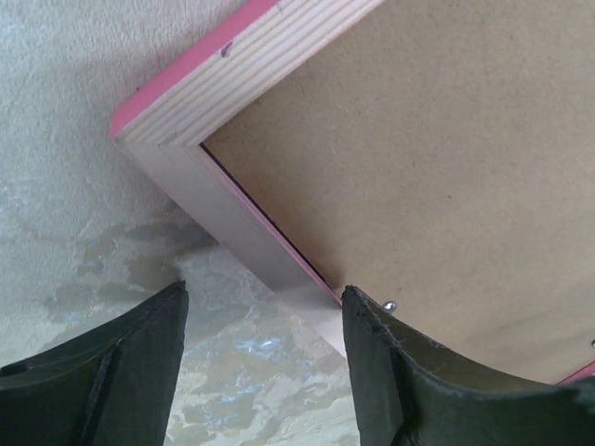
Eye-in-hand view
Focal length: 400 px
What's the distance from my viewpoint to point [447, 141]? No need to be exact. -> 14 cm.
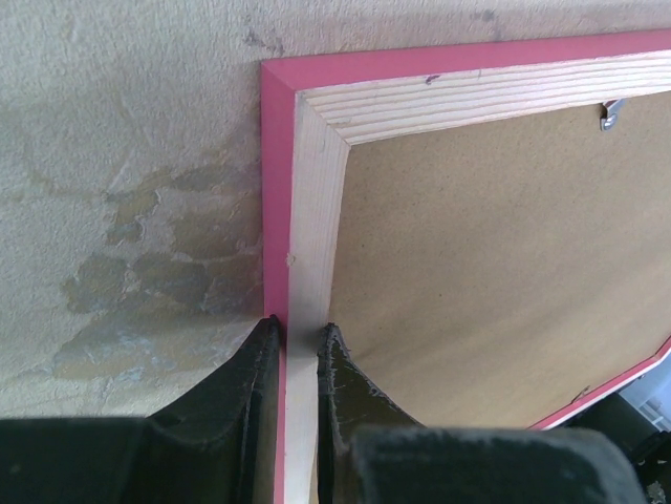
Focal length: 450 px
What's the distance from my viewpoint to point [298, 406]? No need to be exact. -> 17 cm.
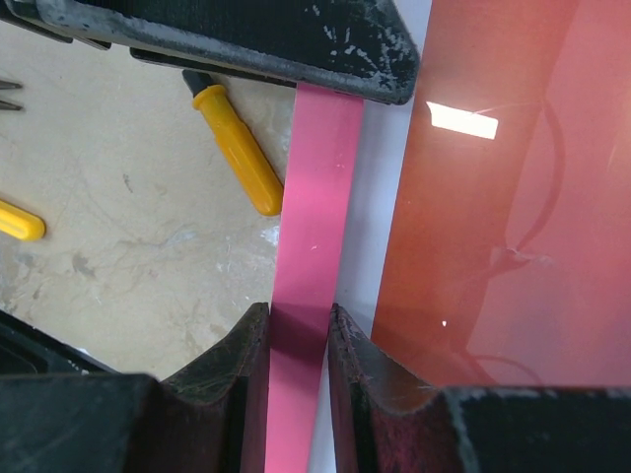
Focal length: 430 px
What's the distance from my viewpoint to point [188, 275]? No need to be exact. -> 26 cm.
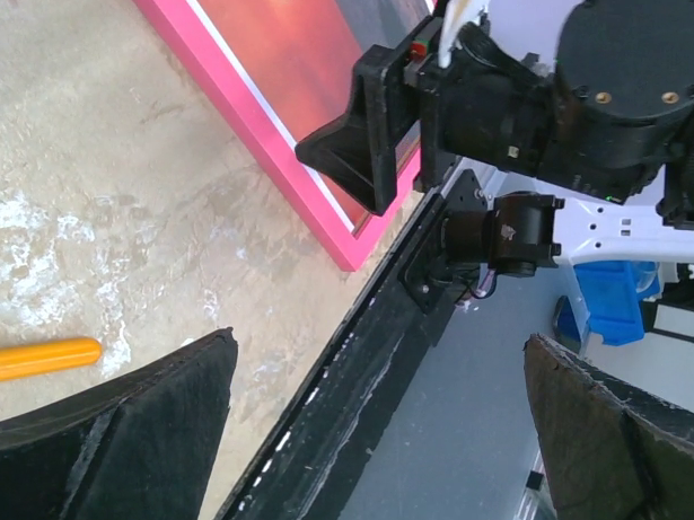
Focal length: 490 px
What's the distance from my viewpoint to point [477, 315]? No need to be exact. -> 65 cm.
